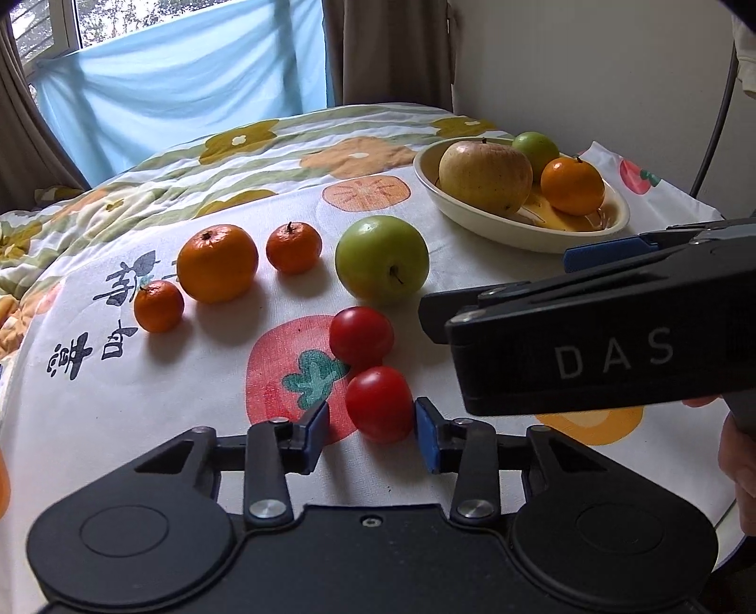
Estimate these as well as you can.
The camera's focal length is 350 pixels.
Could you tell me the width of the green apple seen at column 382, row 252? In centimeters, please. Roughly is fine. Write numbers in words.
Five centimetres.
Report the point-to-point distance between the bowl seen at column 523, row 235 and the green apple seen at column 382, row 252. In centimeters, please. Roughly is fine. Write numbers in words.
Eleven centimetres.
